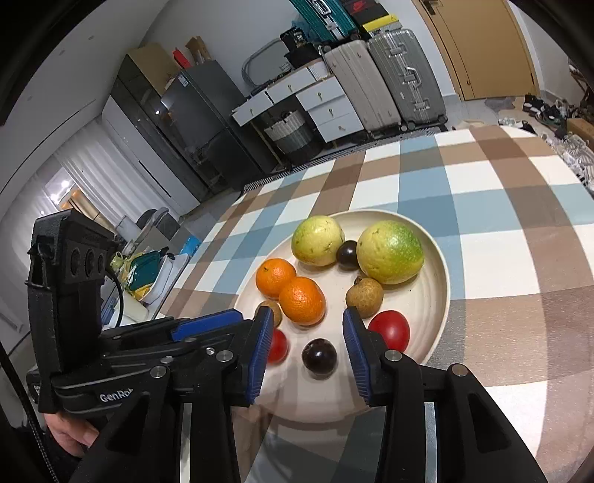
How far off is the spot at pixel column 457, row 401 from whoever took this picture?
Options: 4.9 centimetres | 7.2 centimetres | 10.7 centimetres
4.9 centimetres
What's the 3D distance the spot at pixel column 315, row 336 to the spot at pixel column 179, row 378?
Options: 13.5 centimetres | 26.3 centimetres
13.5 centimetres
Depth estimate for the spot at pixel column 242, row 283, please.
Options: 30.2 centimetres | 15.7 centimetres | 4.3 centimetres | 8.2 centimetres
30.2 centimetres
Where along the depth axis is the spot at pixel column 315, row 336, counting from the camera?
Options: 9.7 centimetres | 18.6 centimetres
18.6 centimetres
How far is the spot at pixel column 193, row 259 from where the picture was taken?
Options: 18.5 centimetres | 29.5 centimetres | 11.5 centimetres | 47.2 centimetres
47.2 centimetres
